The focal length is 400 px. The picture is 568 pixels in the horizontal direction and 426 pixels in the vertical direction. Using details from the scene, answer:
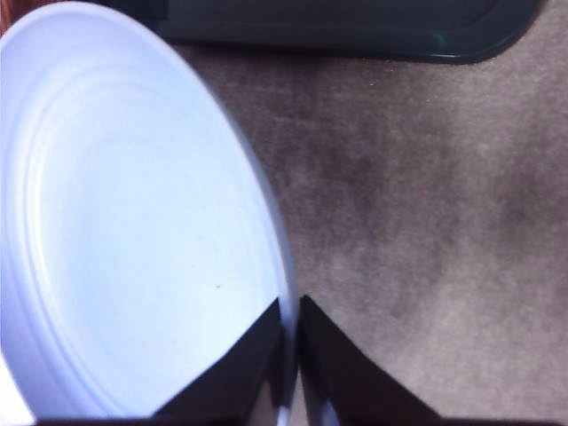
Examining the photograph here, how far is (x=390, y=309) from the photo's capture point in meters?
0.17

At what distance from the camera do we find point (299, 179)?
7.57 inches

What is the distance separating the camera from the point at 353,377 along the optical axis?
0.08 metres

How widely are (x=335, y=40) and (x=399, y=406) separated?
152 millimetres

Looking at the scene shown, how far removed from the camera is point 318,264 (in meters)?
0.19

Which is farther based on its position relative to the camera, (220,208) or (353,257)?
(353,257)

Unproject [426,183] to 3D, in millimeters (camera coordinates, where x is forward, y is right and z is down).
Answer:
(164, 55, -12)

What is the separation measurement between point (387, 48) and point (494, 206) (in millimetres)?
76

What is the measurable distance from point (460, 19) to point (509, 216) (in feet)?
0.25

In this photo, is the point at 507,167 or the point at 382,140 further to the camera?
the point at 382,140

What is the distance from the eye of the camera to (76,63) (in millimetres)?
149

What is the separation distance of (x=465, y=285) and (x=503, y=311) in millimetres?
16

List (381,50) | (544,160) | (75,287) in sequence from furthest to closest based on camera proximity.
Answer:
(75,287) > (381,50) > (544,160)

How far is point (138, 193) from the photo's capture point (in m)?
0.16

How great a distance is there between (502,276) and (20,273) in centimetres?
22.5

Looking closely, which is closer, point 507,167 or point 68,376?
point 507,167

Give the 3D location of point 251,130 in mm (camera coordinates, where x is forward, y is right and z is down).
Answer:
(205, -21, -42)

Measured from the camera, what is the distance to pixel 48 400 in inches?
7.63

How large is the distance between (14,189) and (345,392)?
0.20m

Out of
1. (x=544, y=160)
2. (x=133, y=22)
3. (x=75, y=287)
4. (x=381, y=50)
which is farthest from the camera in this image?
(x=75, y=287)

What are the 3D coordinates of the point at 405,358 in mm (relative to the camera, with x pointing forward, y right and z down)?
(169, 47, 61)

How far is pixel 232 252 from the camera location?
0.454ft

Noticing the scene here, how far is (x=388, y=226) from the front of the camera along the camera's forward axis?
6.75 inches
